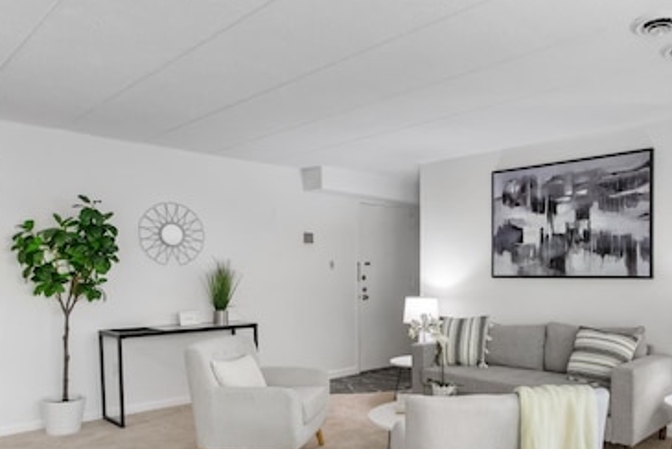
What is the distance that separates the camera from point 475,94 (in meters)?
3.71

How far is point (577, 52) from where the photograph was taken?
9.62ft

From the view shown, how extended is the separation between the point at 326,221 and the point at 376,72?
348 cm

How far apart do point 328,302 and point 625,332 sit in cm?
345

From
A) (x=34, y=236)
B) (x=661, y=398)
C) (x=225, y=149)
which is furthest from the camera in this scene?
(x=225, y=149)

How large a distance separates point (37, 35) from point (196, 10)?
2.98ft

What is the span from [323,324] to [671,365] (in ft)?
12.2

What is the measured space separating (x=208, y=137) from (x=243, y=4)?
8.55 feet

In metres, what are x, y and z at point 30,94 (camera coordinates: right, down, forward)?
(-1.87, -0.79, 4.18)

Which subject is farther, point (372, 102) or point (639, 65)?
point (372, 102)

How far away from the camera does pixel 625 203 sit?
14.3 feet

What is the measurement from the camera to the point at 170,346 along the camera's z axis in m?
5.59

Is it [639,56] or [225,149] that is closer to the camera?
[639,56]

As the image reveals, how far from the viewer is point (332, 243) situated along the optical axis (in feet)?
22.4

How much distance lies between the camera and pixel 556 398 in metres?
1.95

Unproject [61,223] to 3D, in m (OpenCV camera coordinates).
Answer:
(-1.98, 0.02, 4.80)

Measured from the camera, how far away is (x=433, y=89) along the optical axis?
3647mm

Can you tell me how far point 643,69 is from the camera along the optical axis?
3110mm

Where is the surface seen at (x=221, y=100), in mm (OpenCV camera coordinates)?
(-704, -788, 4113)

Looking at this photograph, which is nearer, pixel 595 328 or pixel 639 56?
pixel 639 56

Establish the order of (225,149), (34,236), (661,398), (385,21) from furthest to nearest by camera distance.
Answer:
(225,149) → (34,236) → (661,398) → (385,21)

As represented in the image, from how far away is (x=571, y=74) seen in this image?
3246 millimetres

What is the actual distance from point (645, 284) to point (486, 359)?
55.0 inches
